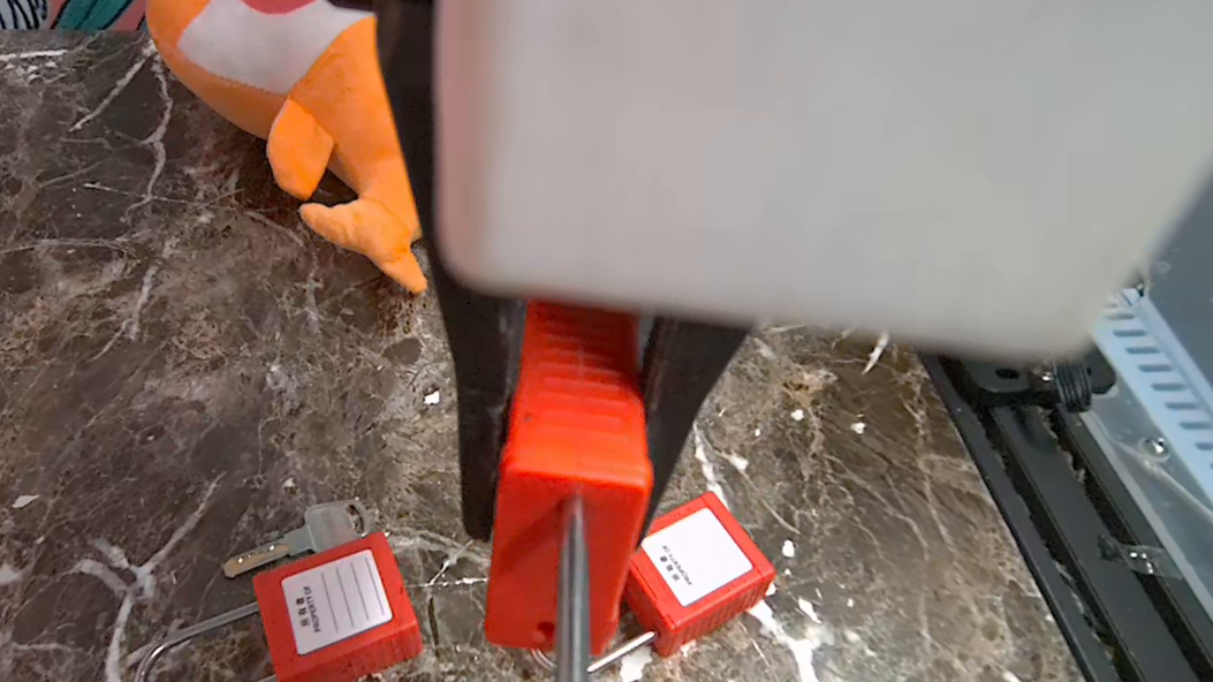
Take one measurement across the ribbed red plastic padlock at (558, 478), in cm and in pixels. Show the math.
Physical span ≈ 2.0 cm
Edges: (501, 472), (651, 488)
Span in pixels = √((651 − 501)² + (488 − 472)²) = 151 px
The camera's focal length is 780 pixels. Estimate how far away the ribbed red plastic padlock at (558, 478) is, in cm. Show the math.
Depth = focal length × physical span ÷ span in pixels = 780 × 2.0 ÷ 151 = 10.3 cm
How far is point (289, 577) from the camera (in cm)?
25.8
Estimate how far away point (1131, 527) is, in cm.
31.3
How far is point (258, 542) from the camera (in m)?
0.289
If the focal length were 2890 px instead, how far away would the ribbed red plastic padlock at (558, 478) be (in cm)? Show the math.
Depth = focal length × physical span ÷ span in pixels = 2890 × 2.0 ÷ 151 = 38.3 cm
